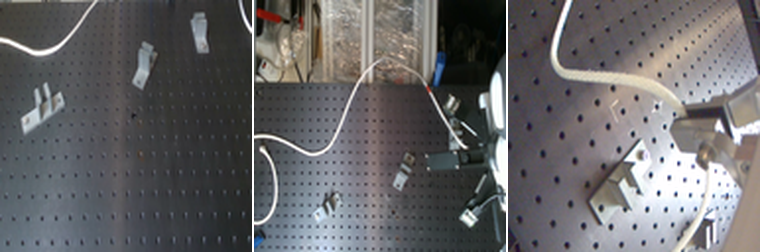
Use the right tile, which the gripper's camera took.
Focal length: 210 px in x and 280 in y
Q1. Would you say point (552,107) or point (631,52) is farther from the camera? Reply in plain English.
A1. Of point (552,107) and point (631,52), the one sitting further away is point (631,52).

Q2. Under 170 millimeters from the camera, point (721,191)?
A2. No.

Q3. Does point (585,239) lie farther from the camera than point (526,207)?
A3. Yes.

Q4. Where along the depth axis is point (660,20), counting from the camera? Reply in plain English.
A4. Along the camera's viewing axis, point (660,20) is 291 millimeters out.

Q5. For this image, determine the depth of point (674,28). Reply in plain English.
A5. The z-distance from the camera to point (674,28) is 309 millimeters.

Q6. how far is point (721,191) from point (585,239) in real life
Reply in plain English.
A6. The distance of point (585,239) from point (721,191) is about 278 millimeters.

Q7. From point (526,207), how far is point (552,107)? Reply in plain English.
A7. Point (526,207) and point (552,107) are 80 millimeters apart.

